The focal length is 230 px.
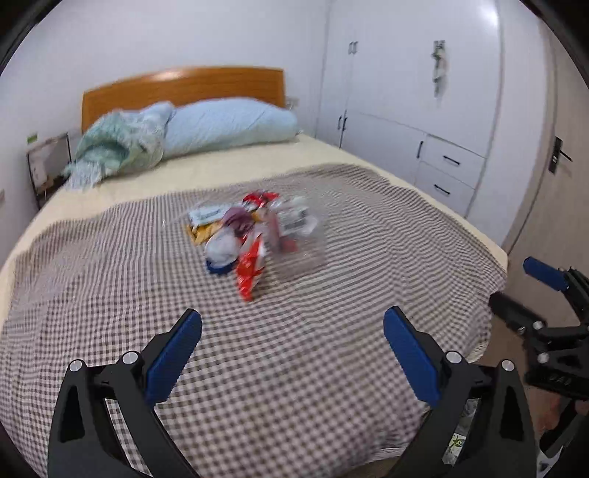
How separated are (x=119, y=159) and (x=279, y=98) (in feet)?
4.846

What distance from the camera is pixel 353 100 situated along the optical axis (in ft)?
5.147

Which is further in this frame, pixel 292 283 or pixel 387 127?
pixel 387 127

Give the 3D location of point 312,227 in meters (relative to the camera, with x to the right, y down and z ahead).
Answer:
(0.046, -0.043, 0.495)

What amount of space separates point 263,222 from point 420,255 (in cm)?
38.9

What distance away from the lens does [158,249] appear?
430 millimetres

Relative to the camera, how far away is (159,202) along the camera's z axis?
0.605 metres

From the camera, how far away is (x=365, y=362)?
27.6 cm

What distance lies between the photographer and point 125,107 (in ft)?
3.611

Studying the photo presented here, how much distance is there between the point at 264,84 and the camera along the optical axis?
1559mm

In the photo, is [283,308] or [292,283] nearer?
[283,308]

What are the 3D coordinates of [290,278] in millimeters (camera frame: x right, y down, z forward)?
(-2, 57, 413)

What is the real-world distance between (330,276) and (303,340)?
0.514ft

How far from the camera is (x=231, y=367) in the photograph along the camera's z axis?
253 mm

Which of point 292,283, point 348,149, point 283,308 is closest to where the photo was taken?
point 283,308

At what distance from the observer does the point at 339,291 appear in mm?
395

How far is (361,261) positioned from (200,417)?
40.9 cm

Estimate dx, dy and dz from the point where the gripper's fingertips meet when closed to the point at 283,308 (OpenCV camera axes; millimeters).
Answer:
(-12, 63, 222)

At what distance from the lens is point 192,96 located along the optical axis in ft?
4.398

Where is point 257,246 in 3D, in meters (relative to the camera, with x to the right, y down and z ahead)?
(-0.057, -0.001, 0.383)

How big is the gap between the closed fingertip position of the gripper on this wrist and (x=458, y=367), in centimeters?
9.6

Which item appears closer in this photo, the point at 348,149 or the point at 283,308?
the point at 283,308

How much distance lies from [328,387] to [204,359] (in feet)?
0.533

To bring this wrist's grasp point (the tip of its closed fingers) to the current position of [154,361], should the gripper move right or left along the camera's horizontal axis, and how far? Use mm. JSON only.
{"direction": "left", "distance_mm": 49}

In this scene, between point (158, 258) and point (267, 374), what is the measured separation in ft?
1.033

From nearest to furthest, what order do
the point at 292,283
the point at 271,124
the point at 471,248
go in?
the point at 292,283 < the point at 471,248 < the point at 271,124

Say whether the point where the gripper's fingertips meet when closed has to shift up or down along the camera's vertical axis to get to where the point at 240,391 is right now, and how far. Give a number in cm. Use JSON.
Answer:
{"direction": "down", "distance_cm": 13.8}
